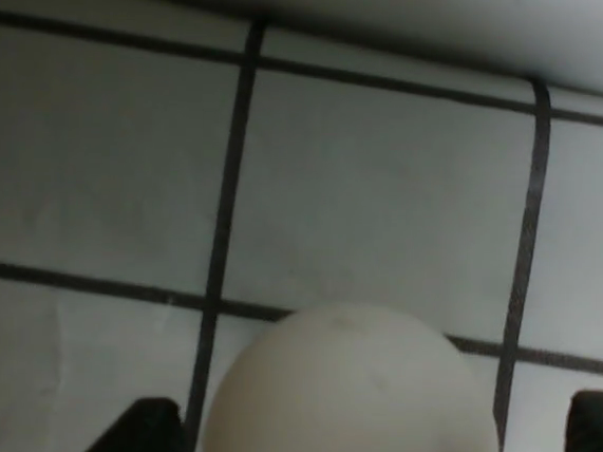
When pixel 554,23 and pixel 570,240 are compared by camera distance, the farther is pixel 570,240.
In this image, the depth of pixel 187,396 is roughly 0.146 metres.
The depth of pixel 335,256 is 0.148 metres.
Pixel 457,258 and pixel 570,240 sit about 0.018 metres from each other.
Taking depth into account, pixel 335,256 and pixel 187,396 are 0.031 metres apart.
Between pixel 554,23 and pixel 466,345, the distance is 0.050 metres.
The depth of pixel 414,223 is 0.148 metres.
Relative to the camera, pixel 457,258 sits at a depth of 0.147 metres.
